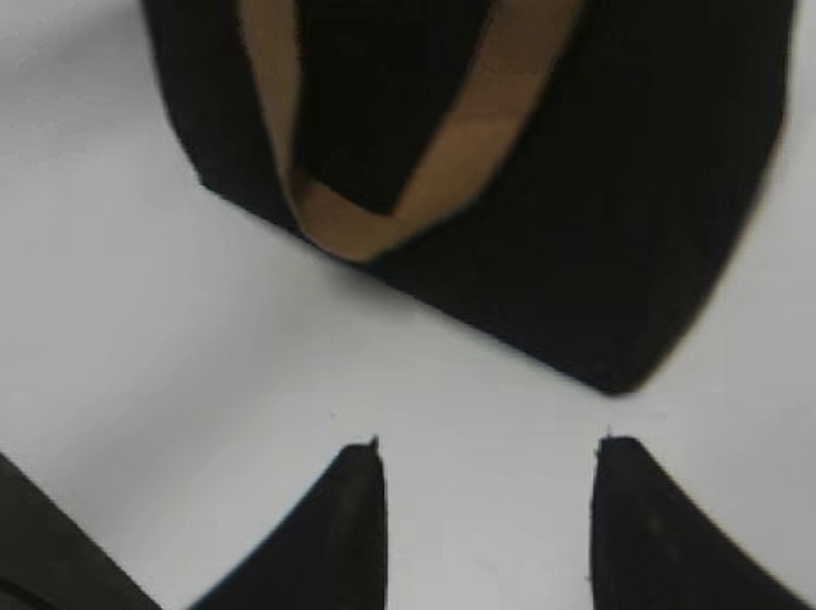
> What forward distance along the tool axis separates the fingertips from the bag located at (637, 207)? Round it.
about 0.20 m
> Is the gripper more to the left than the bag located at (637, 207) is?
yep
